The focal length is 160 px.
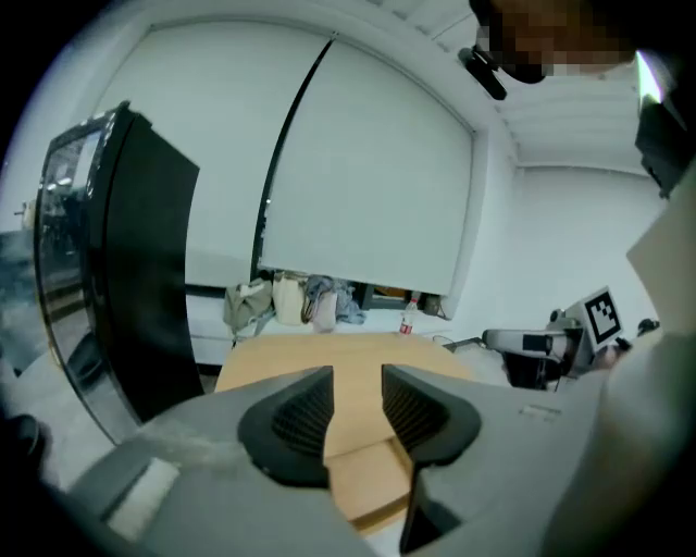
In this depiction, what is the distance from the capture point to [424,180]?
118.6 centimetres

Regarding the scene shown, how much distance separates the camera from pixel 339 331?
92.8 centimetres

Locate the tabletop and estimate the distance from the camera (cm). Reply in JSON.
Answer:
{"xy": [358, 358], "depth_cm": 61.6}

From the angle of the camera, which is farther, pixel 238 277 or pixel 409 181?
pixel 409 181

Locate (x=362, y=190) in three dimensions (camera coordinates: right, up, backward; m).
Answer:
(0.083, 0.627, -1.058)

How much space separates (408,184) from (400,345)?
1173 mm

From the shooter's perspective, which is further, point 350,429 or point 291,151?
point 291,151

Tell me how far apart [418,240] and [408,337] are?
0.829 meters

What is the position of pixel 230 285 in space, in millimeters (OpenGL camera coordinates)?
(-736, -30, -868)

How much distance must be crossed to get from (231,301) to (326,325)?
1.705 feet

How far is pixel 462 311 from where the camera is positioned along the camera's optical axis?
5.008ft

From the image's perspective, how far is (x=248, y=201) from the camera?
0.791 meters

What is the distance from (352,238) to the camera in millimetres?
1132

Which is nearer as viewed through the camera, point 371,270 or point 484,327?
point 371,270

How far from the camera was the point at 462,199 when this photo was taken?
1.376 m

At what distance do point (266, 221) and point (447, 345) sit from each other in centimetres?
174.9

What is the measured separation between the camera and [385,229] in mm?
1188

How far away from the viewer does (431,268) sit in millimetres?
1415
